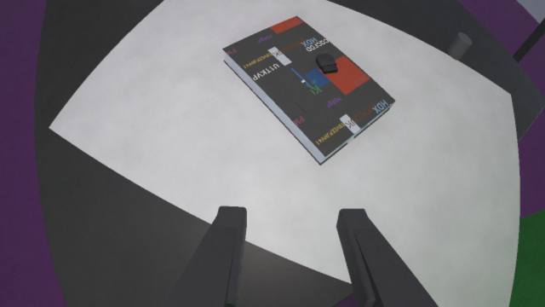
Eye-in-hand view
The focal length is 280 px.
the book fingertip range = 10.1 inches
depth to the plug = 13.5 inches
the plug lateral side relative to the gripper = right
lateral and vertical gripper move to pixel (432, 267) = right by 7.1 inches, down by 6.8 inches
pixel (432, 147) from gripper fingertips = 12.7 inches
